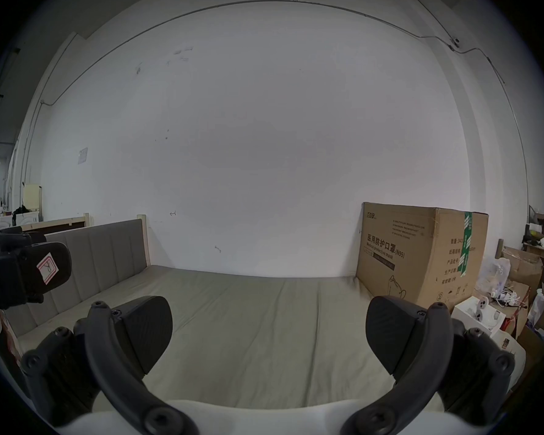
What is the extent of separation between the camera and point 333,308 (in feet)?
2.320

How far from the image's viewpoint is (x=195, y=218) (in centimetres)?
106.1

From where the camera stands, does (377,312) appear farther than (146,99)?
No

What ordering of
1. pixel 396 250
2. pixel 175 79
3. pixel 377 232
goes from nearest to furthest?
1. pixel 396 250
2. pixel 377 232
3. pixel 175 79

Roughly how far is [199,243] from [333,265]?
2.906 feet

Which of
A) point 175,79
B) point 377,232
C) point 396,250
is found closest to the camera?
point 396,250

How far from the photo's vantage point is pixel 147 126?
1.000 m

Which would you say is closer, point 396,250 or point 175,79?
point 396,250

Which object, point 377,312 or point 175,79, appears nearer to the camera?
point 377,312

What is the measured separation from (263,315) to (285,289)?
26.4cm

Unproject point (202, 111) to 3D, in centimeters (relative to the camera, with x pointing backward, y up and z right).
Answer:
(-98.4, 72.9, -47.0)

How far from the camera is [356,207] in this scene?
102.6 centimetres

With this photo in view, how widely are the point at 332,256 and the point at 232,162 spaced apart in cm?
86.1

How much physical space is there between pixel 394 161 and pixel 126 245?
1876 mm

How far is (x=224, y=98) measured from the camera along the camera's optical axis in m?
0.972

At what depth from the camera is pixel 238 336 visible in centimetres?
52.2

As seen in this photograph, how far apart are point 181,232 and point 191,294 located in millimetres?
466

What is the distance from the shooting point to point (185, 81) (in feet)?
3.139

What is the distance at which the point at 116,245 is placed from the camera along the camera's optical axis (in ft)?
2.474

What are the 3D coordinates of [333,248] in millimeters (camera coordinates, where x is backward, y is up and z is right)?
(-1056, -198, 394)

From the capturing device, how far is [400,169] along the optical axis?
981mm

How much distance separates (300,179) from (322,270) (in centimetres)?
60.0

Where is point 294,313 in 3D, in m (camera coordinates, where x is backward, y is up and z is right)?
(-0.678, -0.416, 0.099)
